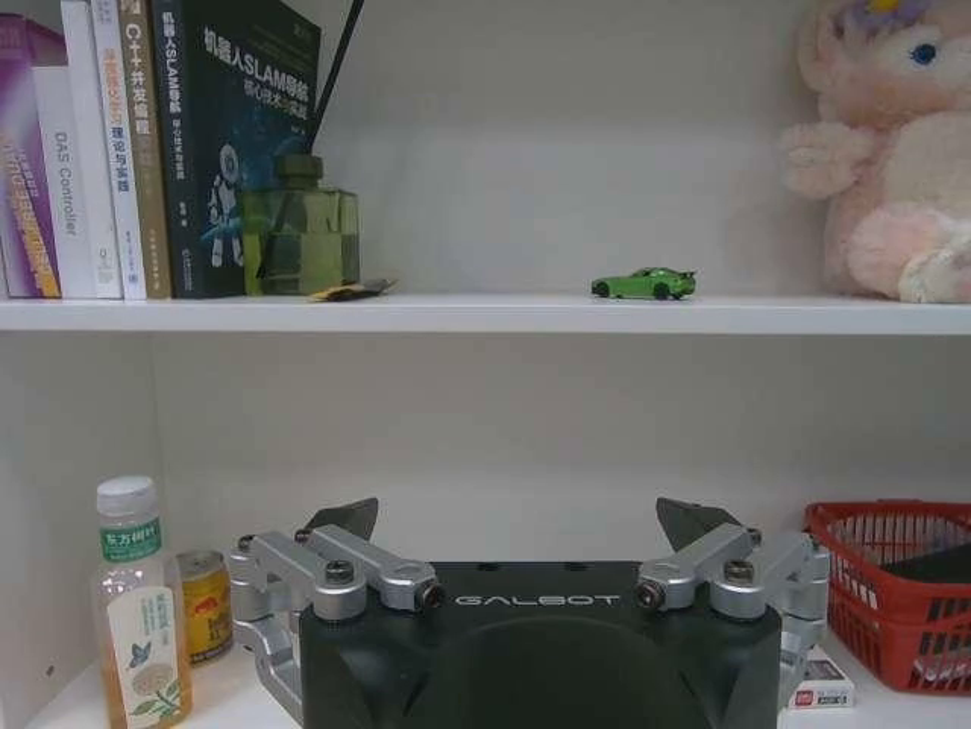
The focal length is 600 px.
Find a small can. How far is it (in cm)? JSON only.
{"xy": [204, 568], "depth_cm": 56.8}
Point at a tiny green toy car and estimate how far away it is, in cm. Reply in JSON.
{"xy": [662, 284], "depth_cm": 45.4}
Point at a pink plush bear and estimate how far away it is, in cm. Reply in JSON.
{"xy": [885, 61], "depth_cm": 50.4}
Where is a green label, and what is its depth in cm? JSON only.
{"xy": [129, 542], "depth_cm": 45.4}
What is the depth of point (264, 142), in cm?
52.6
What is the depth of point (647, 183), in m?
0.609
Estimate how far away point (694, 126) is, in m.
0.598
